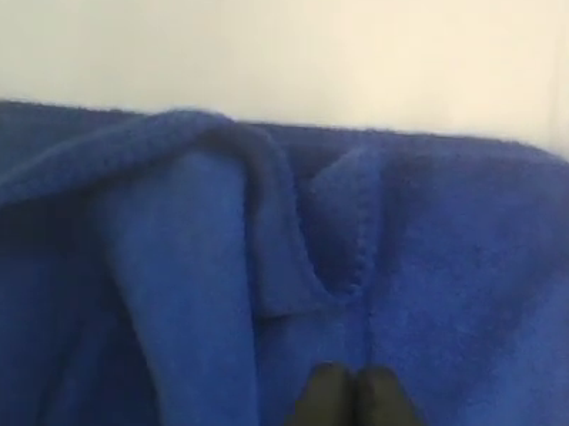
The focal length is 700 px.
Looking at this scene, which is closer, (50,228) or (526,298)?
(526,298)

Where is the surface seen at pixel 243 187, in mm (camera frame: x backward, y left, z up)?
(-217, 13, 8)

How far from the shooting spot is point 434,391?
0.199 meters

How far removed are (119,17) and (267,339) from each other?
13.2 cm

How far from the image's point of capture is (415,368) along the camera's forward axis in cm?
20.2

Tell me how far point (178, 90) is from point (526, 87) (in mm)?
119

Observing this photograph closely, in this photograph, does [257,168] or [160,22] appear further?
[160,22]

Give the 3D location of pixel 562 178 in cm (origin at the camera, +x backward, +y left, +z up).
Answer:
(-19.0, -7.7, 1.0)

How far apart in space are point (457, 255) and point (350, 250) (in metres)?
0.032

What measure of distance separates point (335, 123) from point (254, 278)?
5.5 cm

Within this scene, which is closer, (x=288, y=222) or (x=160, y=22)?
(x=288, y=222)

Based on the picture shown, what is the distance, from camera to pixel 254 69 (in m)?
0.239

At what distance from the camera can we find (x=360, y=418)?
0.095 meters

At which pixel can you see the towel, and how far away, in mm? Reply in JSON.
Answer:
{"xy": [495, 292], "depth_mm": 195}

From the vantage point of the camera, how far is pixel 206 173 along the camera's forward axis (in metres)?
0.215

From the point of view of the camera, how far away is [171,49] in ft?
0.835

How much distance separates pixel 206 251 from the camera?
0.701 feet

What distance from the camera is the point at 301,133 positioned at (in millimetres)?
227
